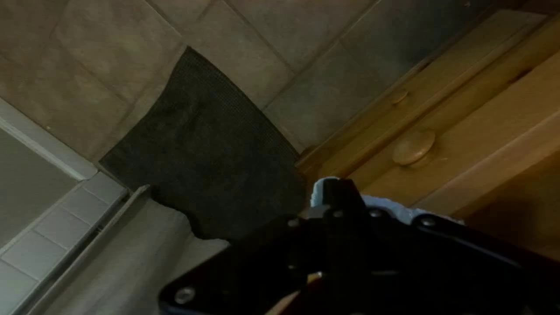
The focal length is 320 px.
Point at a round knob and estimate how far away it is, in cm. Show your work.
Position in the image: (414, 145)
Endpoints: (397, 163), (430, 130)
Apparent size = √((430 - 397)² + (163 - 130)²) = 47 px
True size ≈ 4.2 cm
Depth = focal length × true size / apparent size = 320 × 4.2 / 47 = 28.6 cm
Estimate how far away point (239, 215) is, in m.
1.198
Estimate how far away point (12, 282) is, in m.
0.799
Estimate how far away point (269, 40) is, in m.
0.915
